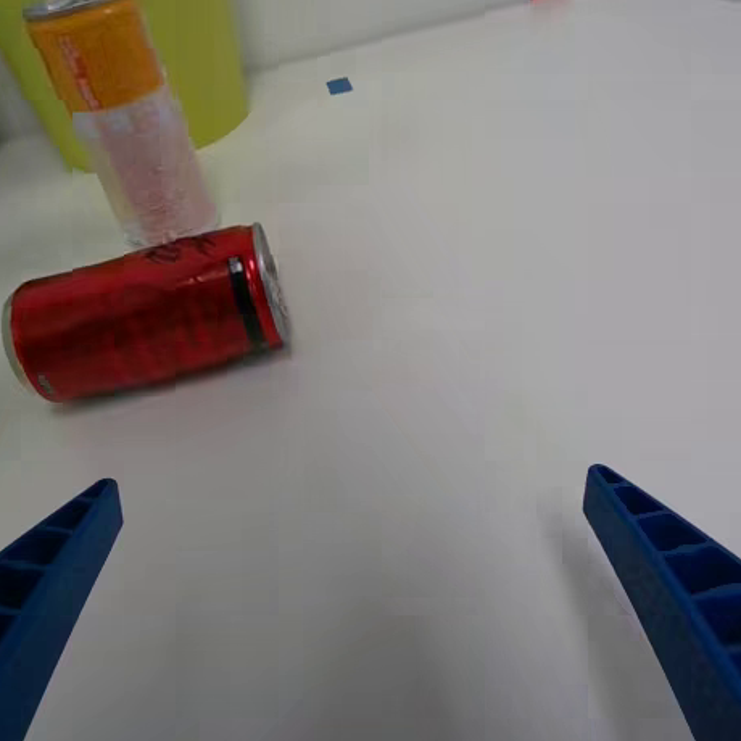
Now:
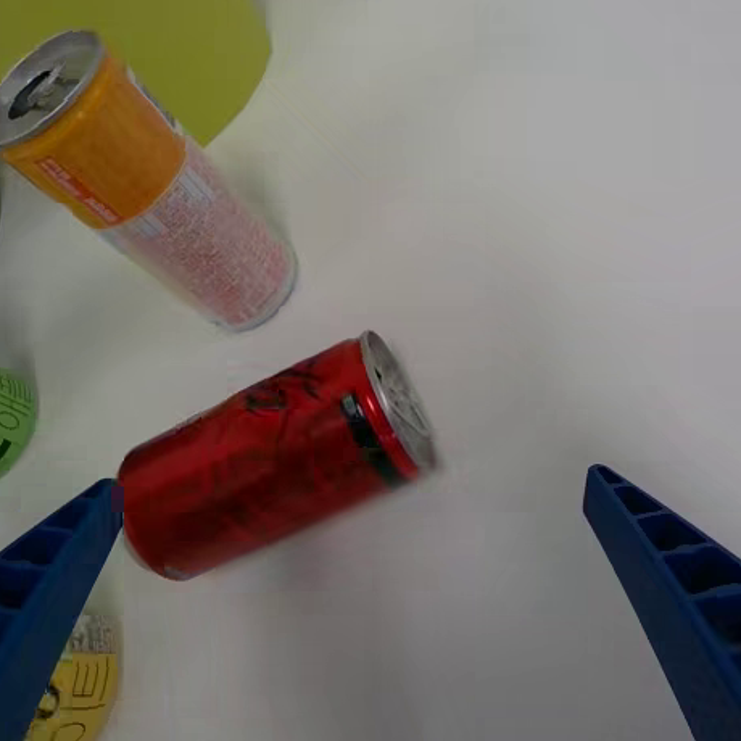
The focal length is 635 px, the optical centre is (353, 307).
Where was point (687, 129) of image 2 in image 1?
[529, 177]
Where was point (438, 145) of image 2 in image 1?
[354, 174]
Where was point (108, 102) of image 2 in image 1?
[122, 16]
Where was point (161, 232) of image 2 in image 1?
[125, 131]
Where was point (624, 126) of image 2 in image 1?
[488, 173]
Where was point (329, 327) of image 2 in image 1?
hidden
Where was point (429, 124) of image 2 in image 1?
[351, 163]
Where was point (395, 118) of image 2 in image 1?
[327, 158]
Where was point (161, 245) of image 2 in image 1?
[122, 143]
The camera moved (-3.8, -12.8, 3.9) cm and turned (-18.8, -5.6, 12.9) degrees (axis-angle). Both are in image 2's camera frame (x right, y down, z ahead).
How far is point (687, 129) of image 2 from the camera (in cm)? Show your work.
In image 1: (529, 177)
Lens distortion: small
Corrected for the turn = (529, 177) rotated by (18.8, 5.6, -12.9) degrees = (564, -126)
Disparity in y = -126 - 129 = -255 px
Pixels from centre = -126 - 307 = -433 px
Depth = (focal length × move down - pixels from centre × move ahead) / disparity = (635 × (-12.8) - (-433) × 3.9) / (-255) = (-8128 - (-1688.7)) / (-255) = -6439.3 / (-255) = 25.3 cm
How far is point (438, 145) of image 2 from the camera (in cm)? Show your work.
In image 1: (354, 174)
Lens distortion: small
Corrected for the turn = (354, 174) rotated by (18.8, 5.6, -12.9) degrees = (361, -72)
Disparity in y = -72 - 145 = -217 px
Pixels from centre = -72 - 307 = -379 px
Depth = (focal length × move down - pixels from centre × move ahead) / disparity = (635 × (-12.8) - (-379) × 3.9) / (-217) = (-8128 - (-1478.1)) / (-217) = -6649.9 / (-217) = 30.6 cm
